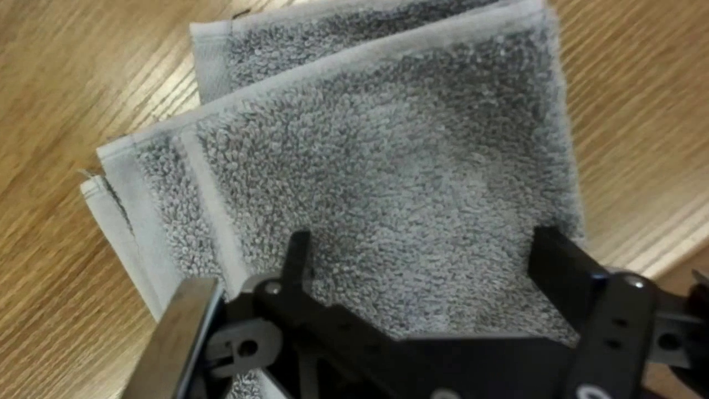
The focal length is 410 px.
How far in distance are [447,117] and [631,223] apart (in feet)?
0.300

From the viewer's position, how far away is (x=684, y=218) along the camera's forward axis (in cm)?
17.0

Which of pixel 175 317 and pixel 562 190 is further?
pixel 562 190

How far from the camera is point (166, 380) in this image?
84 mm

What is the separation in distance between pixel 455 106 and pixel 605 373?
11.0 centimetres

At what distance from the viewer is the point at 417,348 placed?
0.093 meters

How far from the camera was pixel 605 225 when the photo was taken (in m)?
0.173

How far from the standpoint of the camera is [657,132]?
16.2 centimetres

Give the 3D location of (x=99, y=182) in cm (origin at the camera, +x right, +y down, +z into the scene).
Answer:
(-11.2, -0.8, 17.7)

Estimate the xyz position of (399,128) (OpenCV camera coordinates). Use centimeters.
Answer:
(1.7, -2.9, 16.3)

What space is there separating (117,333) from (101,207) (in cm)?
6.6

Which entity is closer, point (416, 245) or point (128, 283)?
point (416, 245)

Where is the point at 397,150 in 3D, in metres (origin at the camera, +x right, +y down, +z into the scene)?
(0.017, -0.021, 0.165)

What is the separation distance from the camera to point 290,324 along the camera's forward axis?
10.2 centimetres

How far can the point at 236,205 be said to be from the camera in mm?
174

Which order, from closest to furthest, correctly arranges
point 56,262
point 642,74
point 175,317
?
point 175,317 → point 642,74 → point 56,262

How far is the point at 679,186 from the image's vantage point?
167mm

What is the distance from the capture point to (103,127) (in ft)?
0.579

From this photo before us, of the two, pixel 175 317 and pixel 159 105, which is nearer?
pixel 175 317

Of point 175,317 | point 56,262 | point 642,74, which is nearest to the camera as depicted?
point 175,317

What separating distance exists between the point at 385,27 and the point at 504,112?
0.186ft

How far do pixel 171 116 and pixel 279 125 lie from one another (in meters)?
0.049

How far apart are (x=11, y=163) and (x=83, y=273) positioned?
0.058 meters
